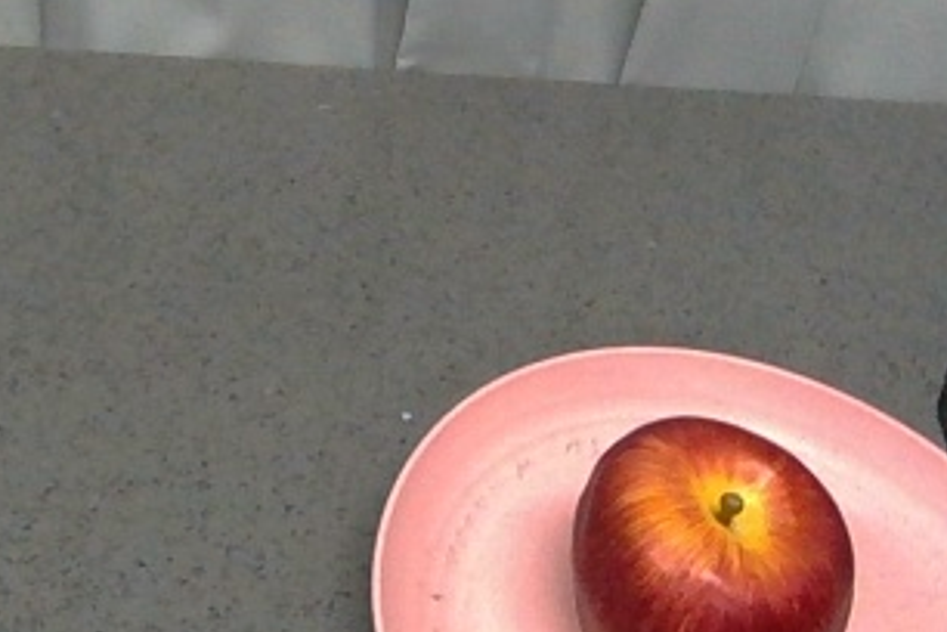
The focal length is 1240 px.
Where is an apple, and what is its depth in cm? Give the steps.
Pixel: (710, 562)
Edge pixels: (574, 570), (855, 570)
Apparent size = 855 - 574 = 281 px
Real size ≈ 7.8 cm
Distance = focal length · real size / apparent size = 1240 · 7.8 / 281 = 34.4 cm
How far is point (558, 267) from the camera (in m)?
0.56
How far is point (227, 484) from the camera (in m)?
0.44
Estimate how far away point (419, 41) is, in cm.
68.3
